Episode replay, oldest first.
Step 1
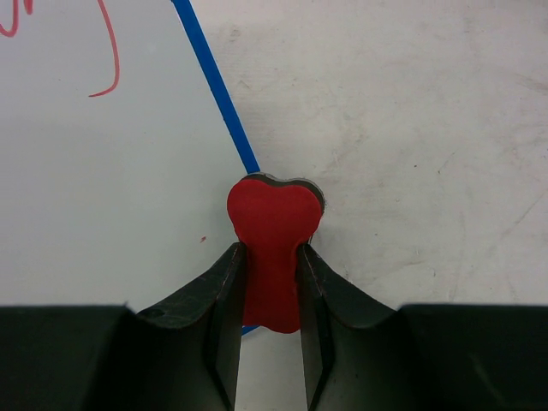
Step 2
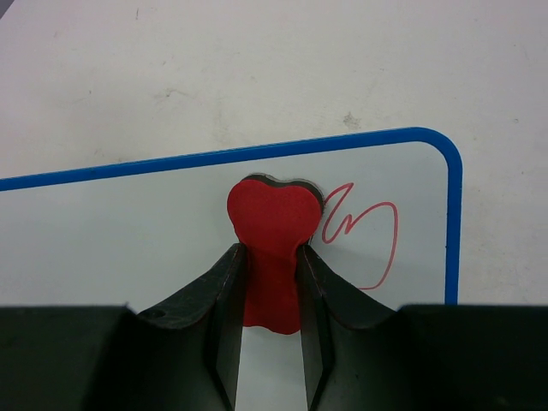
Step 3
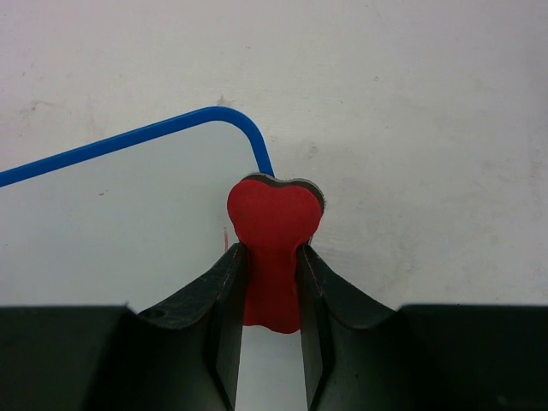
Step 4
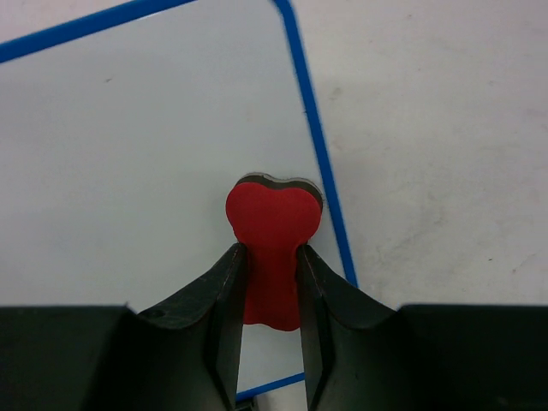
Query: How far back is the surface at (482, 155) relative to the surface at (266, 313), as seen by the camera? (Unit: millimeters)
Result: Around 97mm
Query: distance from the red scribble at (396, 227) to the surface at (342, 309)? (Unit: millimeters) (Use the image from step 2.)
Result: Around 87mm
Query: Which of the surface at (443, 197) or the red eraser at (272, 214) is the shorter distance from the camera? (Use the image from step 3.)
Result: The red eraser at (272, 214)
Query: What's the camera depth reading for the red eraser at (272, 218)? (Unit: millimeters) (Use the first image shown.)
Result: Around 134mm
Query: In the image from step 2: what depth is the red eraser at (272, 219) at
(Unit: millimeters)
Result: Around 135mm
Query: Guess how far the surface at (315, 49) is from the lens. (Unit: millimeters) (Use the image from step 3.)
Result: Around 319mm
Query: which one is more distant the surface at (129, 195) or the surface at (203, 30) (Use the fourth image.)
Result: The surface at (129, 195)
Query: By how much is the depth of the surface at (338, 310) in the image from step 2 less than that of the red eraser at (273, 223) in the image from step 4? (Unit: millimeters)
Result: 60mm
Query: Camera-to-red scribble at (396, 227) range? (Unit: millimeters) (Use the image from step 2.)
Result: Around 153mm
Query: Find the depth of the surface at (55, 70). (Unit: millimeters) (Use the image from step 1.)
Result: Around 117mm
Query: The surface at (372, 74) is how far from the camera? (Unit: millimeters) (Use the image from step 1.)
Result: Around 247mm
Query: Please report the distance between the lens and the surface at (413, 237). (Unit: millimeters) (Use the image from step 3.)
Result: Around 266mm
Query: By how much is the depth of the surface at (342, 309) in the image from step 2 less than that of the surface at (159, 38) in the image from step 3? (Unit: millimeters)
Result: 262mm
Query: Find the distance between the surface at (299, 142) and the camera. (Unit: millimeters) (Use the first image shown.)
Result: Around 234mm
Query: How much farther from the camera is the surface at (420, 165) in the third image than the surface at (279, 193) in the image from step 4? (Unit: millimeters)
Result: 148mm
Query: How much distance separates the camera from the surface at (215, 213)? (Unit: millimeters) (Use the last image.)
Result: Around 150mm
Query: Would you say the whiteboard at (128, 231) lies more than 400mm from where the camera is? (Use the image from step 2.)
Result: No
